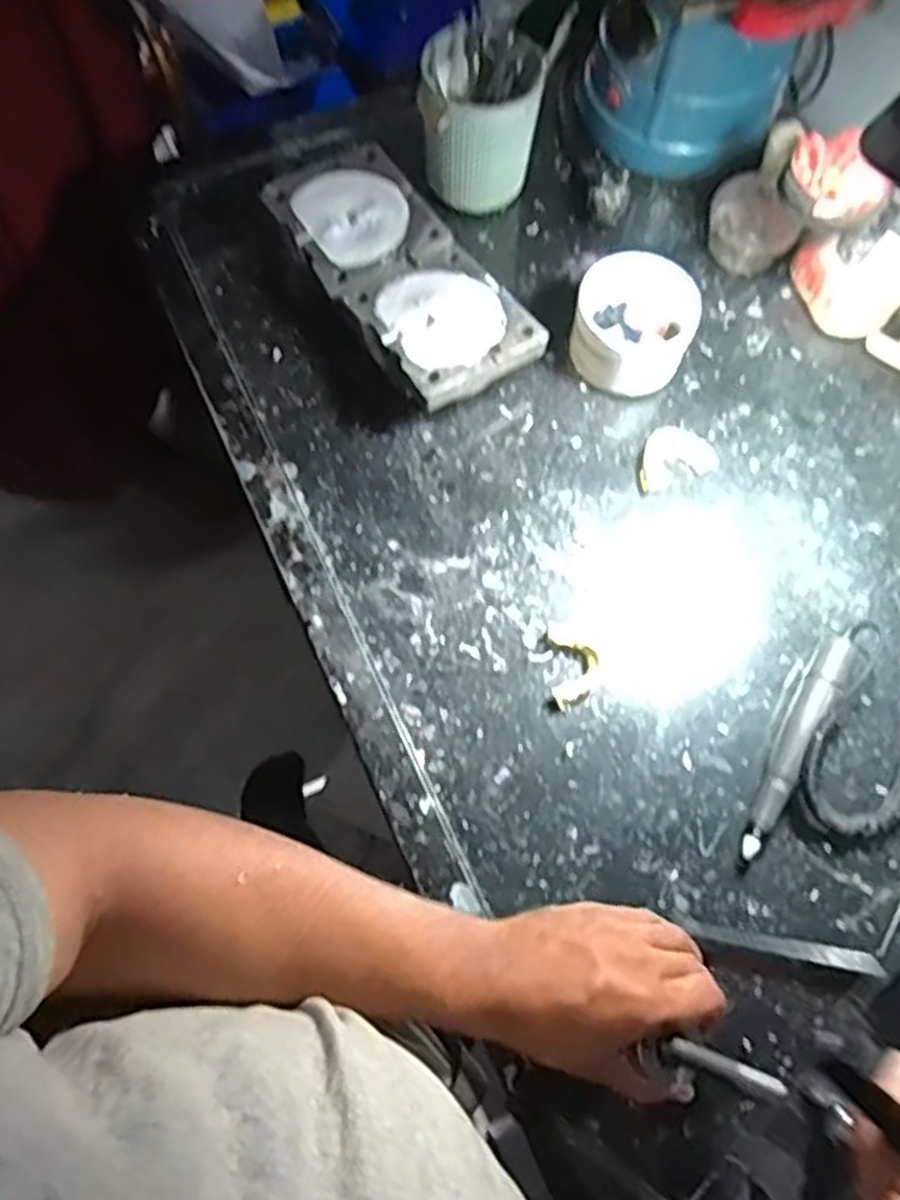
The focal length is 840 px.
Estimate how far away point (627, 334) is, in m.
0.64
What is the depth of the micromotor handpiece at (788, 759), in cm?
57.7
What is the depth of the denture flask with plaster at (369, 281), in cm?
68.7
